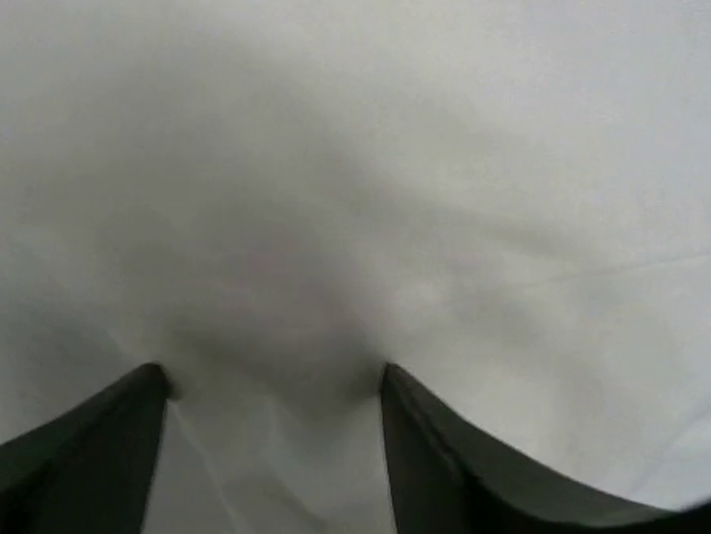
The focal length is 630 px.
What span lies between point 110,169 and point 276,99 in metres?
0.039

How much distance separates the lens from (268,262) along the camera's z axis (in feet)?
0.467

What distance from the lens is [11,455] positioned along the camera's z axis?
84mm

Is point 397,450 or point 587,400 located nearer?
point 397,450

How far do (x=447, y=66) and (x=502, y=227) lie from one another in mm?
39

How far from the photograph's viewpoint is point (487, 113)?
0.459 ft

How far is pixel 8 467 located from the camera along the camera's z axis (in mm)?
79

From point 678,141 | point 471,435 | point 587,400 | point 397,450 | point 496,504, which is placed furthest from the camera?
point 587,400

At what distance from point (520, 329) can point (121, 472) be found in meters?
0.100

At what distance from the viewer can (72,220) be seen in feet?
0.441

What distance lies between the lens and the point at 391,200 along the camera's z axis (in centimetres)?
14.3

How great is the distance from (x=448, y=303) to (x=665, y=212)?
55 mm

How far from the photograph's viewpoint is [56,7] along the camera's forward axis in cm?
12.0

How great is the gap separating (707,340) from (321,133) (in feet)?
0.375

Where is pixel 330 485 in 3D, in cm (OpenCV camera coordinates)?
(-0.7, 5.9, 16.5)

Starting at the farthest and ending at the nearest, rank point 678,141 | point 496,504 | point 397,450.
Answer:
point 678,141, point 397,450, point 496,504

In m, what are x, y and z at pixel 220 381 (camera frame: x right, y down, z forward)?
(-0.033, 0.028, 0.151)

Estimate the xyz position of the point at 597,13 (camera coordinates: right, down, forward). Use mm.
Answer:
(49, -52, 136)

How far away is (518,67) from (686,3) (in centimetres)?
3.6

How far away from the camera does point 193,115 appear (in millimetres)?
131

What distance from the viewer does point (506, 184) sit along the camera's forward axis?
0.479 feet

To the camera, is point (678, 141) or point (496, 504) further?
point (678, 141)
